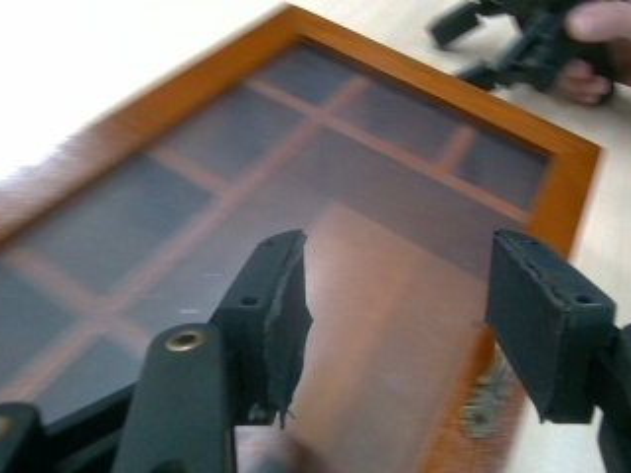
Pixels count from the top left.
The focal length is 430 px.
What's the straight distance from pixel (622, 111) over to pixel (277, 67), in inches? 11.4 in
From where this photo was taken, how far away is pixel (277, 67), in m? 0.234 m
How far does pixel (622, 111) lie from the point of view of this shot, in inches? 12.9 in
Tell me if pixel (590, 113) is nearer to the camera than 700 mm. yes
